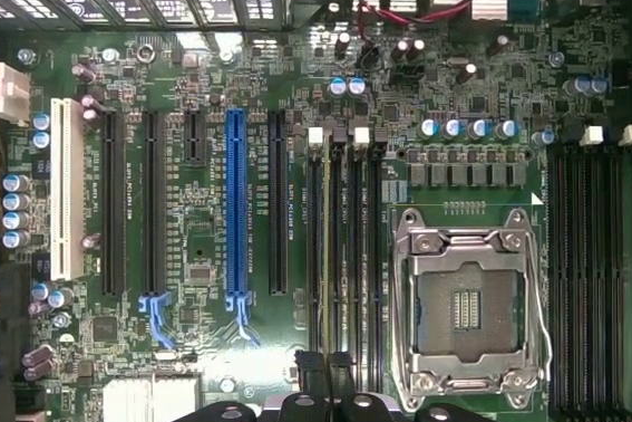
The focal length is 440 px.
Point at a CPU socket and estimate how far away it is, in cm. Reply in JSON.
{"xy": [468, 331], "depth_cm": 22.1}
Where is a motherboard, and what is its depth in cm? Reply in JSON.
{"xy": [332, 186], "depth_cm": 22.1}
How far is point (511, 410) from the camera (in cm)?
22.4
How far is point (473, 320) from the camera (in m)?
0.221
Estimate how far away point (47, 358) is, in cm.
21.5
